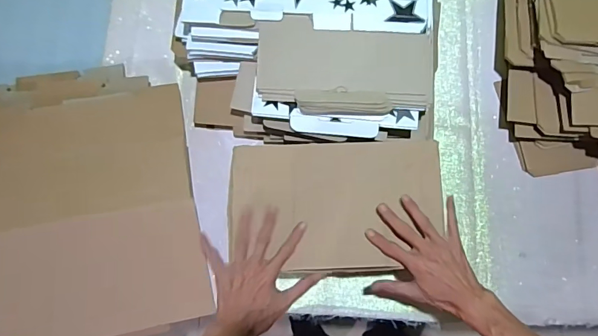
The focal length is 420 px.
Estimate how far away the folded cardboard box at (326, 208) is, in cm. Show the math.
Edge pixels: (228, 212), (443, 206)
Real span ≈ 32.7 cm
Apparent span = √((443 - 228)² + (212 - 206)²) = 215 px
Depth = focal length · real span / apparent span = 420 · 32.7 / 215 = 63.9 cm
